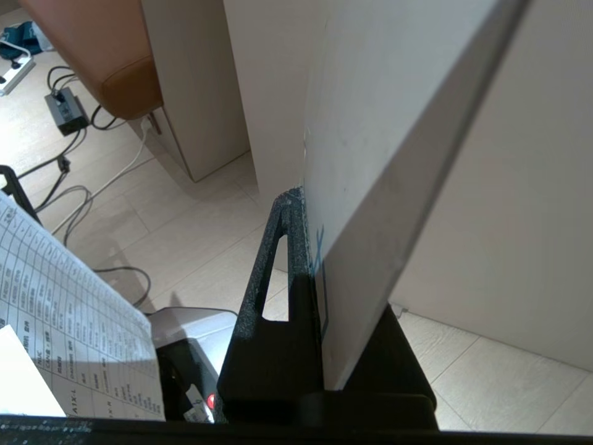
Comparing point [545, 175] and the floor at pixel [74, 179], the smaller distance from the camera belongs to point [545, 175].
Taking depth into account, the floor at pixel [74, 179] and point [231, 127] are 0.578 meters apart.
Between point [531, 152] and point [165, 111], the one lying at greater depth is point [165, 111].
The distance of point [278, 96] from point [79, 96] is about 1.325 meters.
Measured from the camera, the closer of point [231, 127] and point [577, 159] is point [577, 159].
